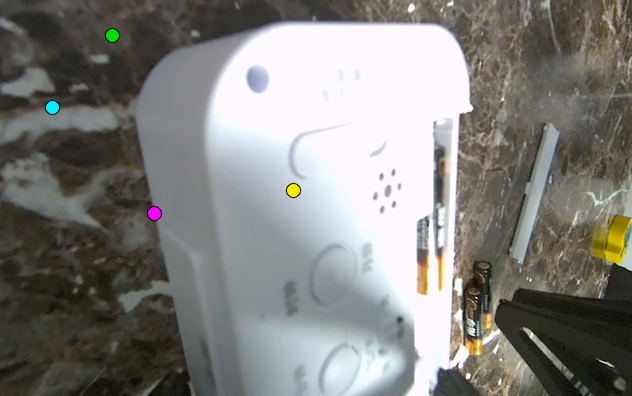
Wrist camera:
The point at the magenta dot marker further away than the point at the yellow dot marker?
yes
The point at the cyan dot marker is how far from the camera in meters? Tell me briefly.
0.073m or so.
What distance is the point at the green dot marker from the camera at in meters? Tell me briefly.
I'd estimate 0.078m.
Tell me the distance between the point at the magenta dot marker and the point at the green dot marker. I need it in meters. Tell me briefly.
approx 0.041m
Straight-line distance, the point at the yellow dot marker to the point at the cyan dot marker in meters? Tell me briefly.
About 0.058m apart.
